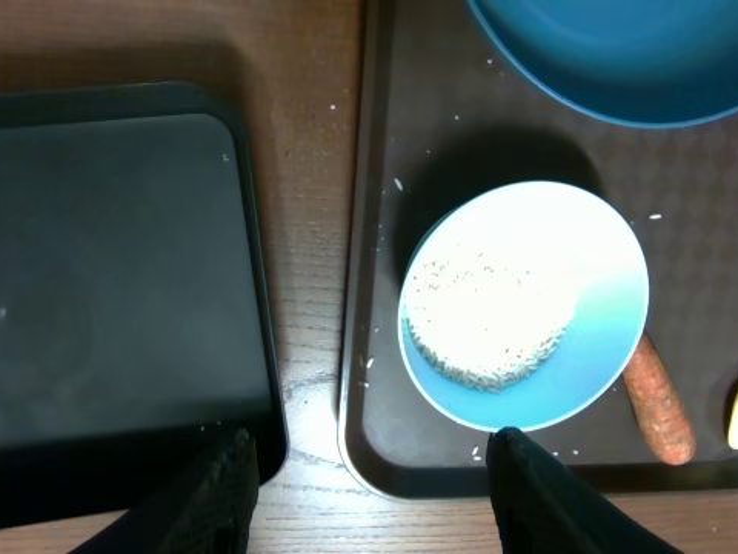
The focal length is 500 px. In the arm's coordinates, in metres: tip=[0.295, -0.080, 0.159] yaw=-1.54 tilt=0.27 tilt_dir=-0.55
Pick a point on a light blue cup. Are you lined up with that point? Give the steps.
Light blue cup: at (543, 217)
Where the gripper would land: (317, 268)
Error right in the image: about 0.109 m
Error up in the image: about 0.029 m
Image right, in the arm's axes = (cos(yaw), sin(yaw)) = (cos(-1.54), sin(-1.54)) = (0.031, -1.000)
Image up, in the arm's axes = (-sin(yaw), cos(yaw)) = (1.000, 0.031)
Move = error right * image right + error up * image up = 0.109 * (0.031, -1.000) + 0.029 * (1.000, 0.031) = (0.032, -0.108) m
New position = tip + move = (0.295, -0.080) + (0.032, -0.108) = (0.327, -0.188) m
Length of the move = sqrt(0.032^2 + (-0.108)^2) = 0.113 m
Lined up (within 0.02 m)? 0.113 >= 0.02, so no
